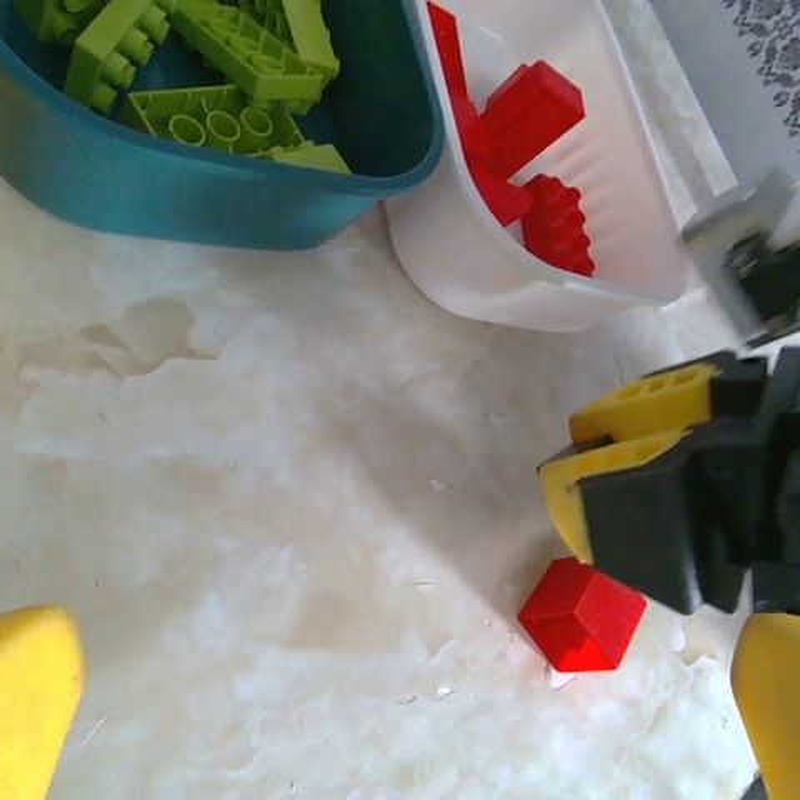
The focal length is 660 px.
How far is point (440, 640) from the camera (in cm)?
25.3
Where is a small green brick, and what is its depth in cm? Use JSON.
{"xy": [215, 117], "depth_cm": 24.7}
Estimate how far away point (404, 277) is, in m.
0.311
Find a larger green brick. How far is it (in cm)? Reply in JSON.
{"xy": [234, 42], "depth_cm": 26.2}
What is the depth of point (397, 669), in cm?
23.8
